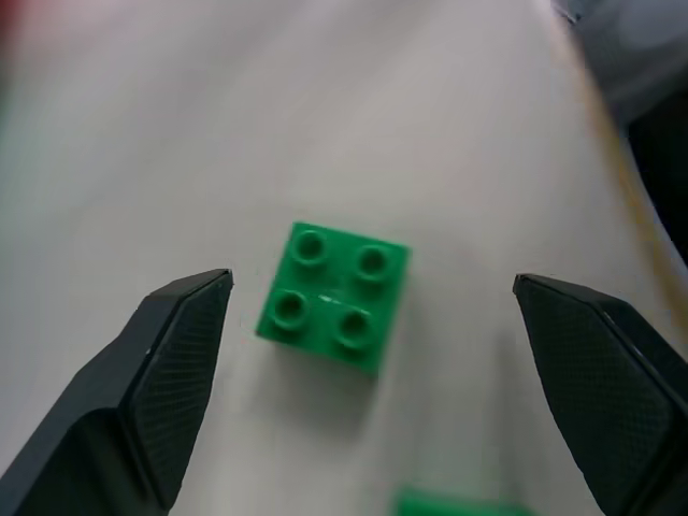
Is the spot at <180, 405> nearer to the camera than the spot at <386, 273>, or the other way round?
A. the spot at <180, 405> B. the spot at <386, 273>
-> A
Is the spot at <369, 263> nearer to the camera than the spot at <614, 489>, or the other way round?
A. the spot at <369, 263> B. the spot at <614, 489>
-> B
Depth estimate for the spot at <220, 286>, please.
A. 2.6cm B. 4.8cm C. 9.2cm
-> C
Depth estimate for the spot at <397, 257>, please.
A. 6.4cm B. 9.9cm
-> B
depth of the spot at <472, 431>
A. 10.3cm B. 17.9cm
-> A
